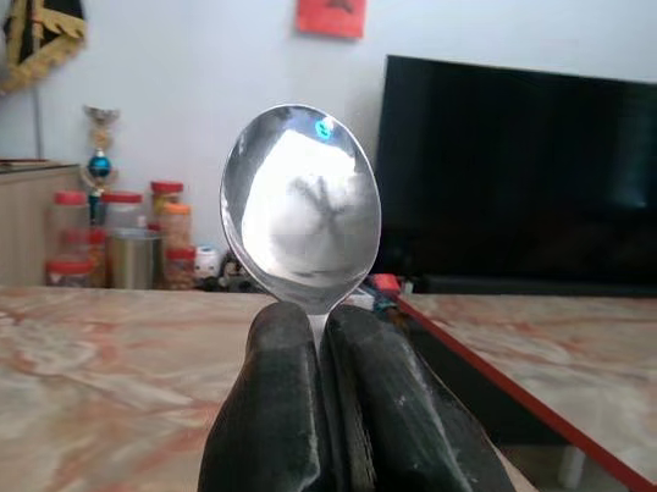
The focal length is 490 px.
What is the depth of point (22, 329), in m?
0.60
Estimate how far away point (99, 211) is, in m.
1.27
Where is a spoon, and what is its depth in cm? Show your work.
Location: (301, 206)
Endpoints: (239, 135), (365, 276)
Size in pixels = √((365 − 239)² + (276 − 135)²) = 189 px
Real size ≈ 4.7 cm
Depth = focal length × real size ÷ size in pixels = 490 × 4.7 ÷ 189 = 12.2 cm
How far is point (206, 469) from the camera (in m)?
0.06
